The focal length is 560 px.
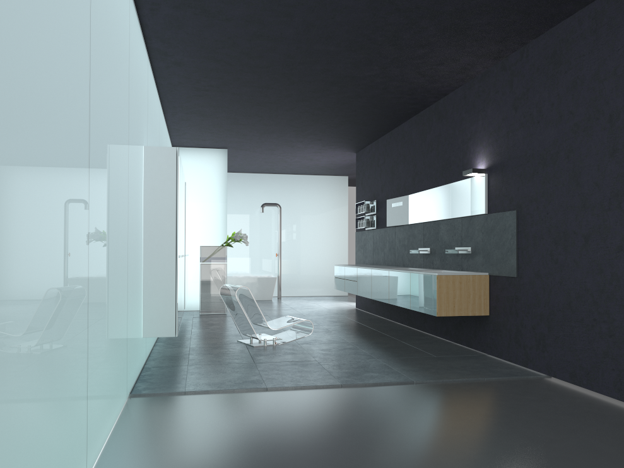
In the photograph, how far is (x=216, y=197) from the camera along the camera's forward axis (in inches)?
513

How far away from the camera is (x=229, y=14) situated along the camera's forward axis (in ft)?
19.0

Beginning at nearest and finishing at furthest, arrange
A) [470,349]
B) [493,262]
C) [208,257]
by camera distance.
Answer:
1. [493,262]
2. [470,349]
3. [208,257]

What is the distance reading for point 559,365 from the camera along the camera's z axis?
5876mm

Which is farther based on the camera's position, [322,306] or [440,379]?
[322,306]

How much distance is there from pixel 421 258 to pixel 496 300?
247cm

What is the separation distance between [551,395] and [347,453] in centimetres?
257

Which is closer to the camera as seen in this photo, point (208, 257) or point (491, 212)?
point (491, 212)

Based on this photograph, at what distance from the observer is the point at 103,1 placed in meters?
3.83

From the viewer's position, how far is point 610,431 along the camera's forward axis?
4231mm

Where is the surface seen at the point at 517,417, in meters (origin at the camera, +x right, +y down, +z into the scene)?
(1.70, 1.52, 4.59)

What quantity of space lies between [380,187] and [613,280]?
697cm

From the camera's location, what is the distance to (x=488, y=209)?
7.39 metres

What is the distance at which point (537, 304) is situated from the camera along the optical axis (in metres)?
6.28

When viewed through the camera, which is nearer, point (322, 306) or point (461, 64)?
point (461, 64)

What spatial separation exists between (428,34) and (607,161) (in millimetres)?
2382

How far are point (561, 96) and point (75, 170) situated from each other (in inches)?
197

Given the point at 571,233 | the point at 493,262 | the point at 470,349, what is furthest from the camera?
the point at 470,349

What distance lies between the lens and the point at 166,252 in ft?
21.3

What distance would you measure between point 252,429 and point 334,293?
521 inches

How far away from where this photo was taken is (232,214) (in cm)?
1691

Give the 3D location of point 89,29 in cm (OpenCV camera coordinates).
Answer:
(-131, -121, 333)

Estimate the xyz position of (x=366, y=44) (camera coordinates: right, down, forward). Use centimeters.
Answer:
(64, -222, 660)
